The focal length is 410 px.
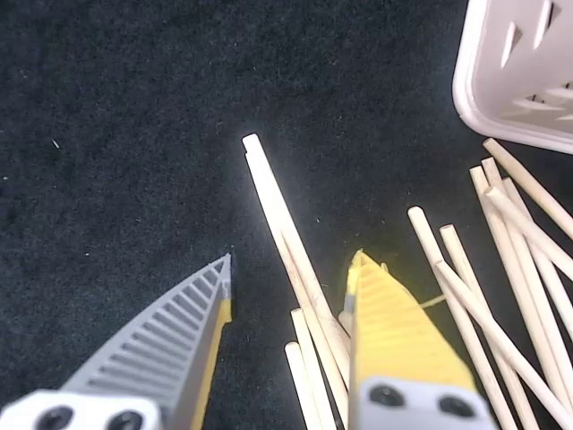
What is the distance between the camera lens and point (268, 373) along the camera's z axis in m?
0.163

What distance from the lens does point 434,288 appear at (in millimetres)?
165

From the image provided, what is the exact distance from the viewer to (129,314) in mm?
161

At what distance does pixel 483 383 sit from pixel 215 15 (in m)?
0.182

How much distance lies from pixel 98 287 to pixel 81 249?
0.053ft

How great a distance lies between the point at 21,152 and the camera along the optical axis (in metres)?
0.160

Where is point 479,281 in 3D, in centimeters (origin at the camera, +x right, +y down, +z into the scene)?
(8.2, 2.9, 16.6)

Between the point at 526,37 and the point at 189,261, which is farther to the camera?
the point at 189,261

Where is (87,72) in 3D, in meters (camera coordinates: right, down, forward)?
(-0.074, -0.054, 0.161)

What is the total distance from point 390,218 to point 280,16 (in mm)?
92

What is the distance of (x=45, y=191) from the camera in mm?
161

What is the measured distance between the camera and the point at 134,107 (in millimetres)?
161

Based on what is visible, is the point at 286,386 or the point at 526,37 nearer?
the point at 526,37

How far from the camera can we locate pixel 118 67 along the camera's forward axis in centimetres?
16.1

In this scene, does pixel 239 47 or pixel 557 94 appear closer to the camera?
pixel 557 94

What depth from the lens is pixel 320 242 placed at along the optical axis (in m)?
0.163

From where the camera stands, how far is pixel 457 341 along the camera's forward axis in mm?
166

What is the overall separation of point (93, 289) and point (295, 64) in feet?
0.392

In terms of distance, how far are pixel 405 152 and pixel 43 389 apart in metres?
0.171

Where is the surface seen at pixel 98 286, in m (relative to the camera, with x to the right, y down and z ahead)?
(-0.070, 0.030, 0.161)

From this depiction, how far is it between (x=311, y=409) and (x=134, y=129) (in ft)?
0.426
